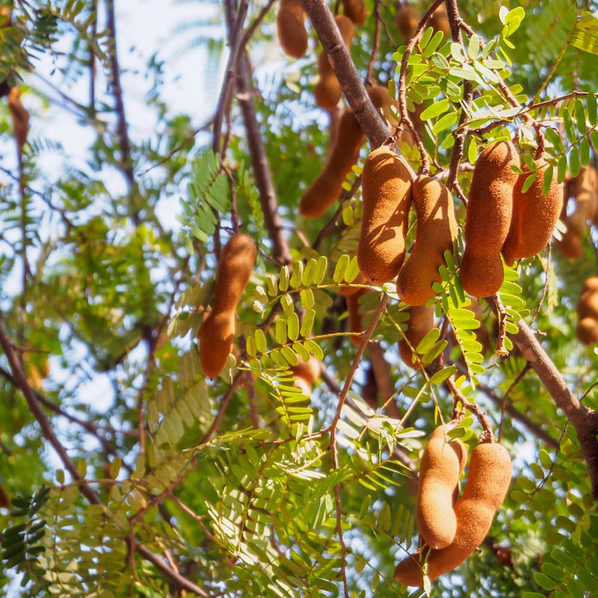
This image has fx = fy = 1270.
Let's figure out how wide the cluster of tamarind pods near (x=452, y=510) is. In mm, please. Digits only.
51
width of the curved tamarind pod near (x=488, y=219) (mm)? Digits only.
26
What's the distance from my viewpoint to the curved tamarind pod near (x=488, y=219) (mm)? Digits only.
741
